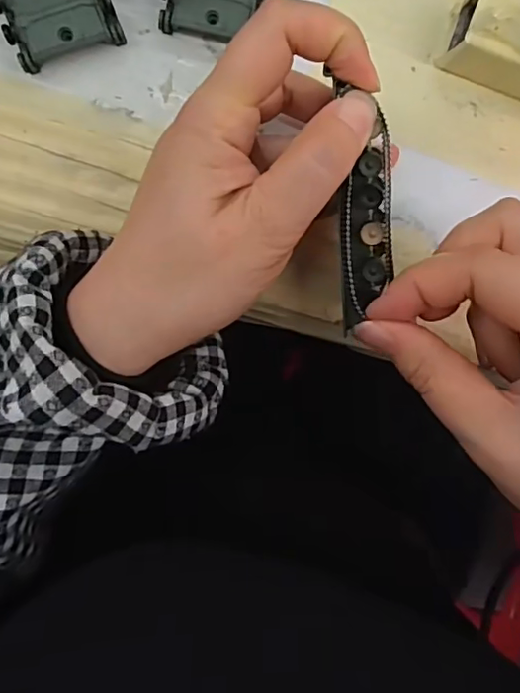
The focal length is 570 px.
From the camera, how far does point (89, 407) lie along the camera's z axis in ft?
0.57

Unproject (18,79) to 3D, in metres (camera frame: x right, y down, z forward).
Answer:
(-0.100, -0.111, 0.227)

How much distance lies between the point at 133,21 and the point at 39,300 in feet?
0.43

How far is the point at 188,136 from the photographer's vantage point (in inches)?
6.72

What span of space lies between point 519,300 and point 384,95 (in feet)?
0.40

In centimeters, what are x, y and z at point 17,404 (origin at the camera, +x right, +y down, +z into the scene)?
(-6.9, 1.5, 17.1)

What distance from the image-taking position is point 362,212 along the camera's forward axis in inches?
7.72

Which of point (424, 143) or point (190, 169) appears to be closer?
point (190, 169)

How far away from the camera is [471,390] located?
18.2 centimetres

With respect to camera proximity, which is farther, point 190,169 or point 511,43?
point 511,43

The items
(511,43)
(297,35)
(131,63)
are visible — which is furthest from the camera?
(131,63)

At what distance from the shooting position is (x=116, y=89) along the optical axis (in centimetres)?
23.1

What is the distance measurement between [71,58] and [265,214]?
12.8 cm

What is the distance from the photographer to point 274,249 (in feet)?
0.57

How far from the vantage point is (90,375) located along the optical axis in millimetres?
178

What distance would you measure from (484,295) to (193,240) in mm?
90

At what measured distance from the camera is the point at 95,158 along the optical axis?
0.751 feet

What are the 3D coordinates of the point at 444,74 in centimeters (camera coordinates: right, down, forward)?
(8.3, -12.2, 23.4)

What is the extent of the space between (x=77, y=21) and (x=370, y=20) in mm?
124

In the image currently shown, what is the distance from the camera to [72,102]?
0.753 ft

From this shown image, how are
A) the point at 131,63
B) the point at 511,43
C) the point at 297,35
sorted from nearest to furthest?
the point at 297,35
the point at 511,43
the point at 131,63

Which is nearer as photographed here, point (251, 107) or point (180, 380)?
point (251, 107)

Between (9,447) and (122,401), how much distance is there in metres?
0.05
